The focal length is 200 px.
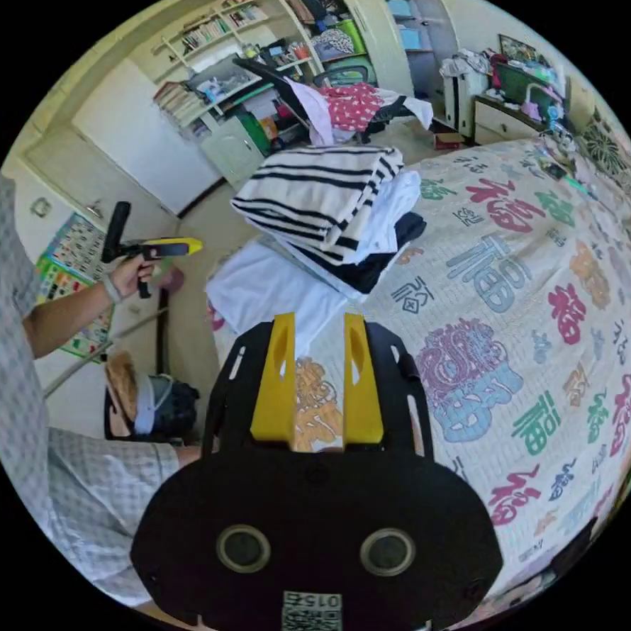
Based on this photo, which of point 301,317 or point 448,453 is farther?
point 301,317

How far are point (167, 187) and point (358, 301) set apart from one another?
229.8 cm

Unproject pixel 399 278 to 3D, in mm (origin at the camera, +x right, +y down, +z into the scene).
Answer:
(122, -55, 273)

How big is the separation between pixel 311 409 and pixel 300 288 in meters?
0.191

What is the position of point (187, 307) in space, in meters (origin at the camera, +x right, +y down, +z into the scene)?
(-0.836, -0.056, 1.155)

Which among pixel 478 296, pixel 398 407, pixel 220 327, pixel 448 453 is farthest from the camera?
pixel 220 327

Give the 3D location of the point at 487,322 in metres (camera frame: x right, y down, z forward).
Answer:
(0.228, 0.008, 0.206)

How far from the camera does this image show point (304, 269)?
34.6cm

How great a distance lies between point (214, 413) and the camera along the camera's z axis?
65mm

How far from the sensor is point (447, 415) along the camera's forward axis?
0.188 metres

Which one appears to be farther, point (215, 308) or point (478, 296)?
point (215, 308)

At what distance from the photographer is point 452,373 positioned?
0.204m

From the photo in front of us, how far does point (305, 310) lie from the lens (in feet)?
1.034

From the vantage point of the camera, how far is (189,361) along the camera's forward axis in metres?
0.975

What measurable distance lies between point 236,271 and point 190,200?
6.822 ft

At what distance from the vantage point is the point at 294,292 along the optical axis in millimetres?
336

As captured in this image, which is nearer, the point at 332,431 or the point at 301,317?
the point at 332,431

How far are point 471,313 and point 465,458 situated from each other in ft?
0.607

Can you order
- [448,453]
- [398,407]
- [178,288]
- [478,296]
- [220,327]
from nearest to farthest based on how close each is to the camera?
[398,407] → [448,453] → [478,296] → [220,327] → [178,288]

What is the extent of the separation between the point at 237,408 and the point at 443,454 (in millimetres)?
245

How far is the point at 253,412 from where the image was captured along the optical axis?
6.4 centimetres

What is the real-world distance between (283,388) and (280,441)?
0.068 feet

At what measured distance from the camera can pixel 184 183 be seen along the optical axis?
4.950ft
